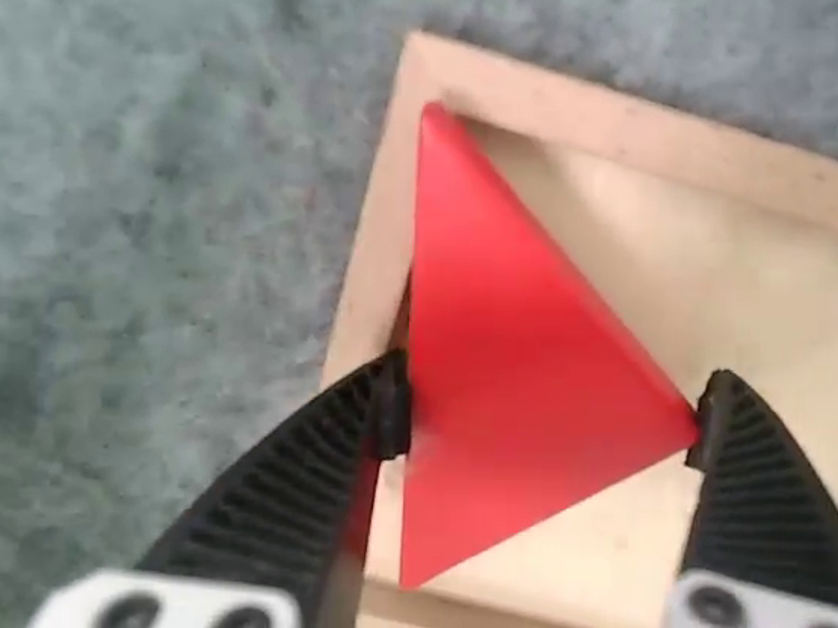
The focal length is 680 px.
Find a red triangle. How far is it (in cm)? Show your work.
Position in the image: (545, 403)
Opposite edges: (410, 344), (645, 352)
Size in pixels = √((645 − 410)² + (352 − 344)²) = 235 px
True size ≈ 3.8 cm
Distance from the camera = focal length × true size / size in pixels = 680 × 3.8 / 235 = 11.0 cm
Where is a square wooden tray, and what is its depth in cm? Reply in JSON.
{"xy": [787, 266], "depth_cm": 12.4}
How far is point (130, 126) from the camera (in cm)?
12.1
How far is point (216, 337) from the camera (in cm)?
13.5
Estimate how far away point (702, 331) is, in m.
0.13
